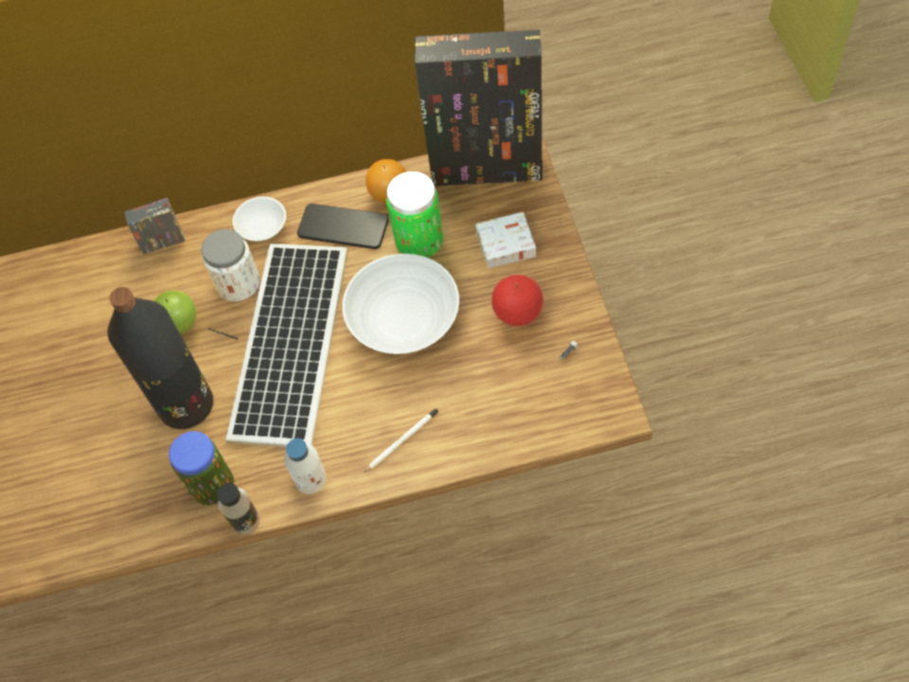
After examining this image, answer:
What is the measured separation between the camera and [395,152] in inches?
93.16

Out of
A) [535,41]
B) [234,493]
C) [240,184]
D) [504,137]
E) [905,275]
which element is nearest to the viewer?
[234,493]

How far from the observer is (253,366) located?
177.1cm

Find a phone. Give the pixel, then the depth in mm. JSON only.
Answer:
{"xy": [343, 225], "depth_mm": 1904}

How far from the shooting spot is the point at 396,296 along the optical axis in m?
1.83

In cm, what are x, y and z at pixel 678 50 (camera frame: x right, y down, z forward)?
(60.9, -79.0, 311.4)

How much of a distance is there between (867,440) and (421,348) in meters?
1.25

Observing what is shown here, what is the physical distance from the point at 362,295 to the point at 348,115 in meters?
0.56

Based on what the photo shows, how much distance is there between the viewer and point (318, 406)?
174.0cm

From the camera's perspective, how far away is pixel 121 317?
1.51 meters

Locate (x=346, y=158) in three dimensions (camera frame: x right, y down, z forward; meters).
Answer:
(-0.222, -0.373, 2.344)

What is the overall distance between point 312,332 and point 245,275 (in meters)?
0.14

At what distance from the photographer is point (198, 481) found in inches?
62.92

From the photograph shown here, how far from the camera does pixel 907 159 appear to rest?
2.88 m

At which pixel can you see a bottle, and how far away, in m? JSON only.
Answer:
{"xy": [304, 466], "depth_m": 1.606}

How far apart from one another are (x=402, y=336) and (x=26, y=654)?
3.984ft

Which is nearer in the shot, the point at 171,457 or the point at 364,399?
the point at 171,457

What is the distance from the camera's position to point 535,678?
2.30 meters

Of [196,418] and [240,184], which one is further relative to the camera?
[240,184]
